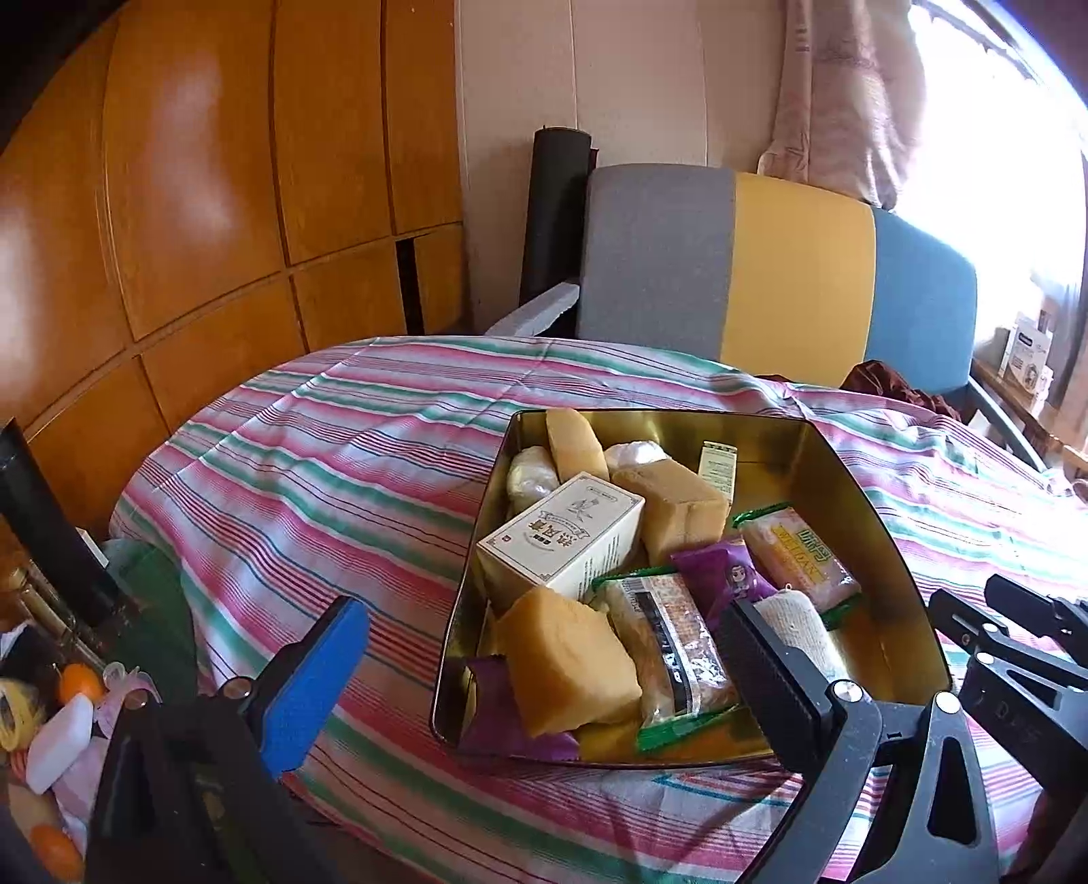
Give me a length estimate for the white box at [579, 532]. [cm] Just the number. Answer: 10.7
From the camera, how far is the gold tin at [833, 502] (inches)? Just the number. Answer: 10.9
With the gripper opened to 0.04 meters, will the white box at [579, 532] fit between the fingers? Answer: no
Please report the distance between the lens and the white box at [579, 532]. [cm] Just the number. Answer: 22.7
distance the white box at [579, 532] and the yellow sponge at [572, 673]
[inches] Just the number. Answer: 3.6
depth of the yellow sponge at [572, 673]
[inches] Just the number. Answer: 5.7
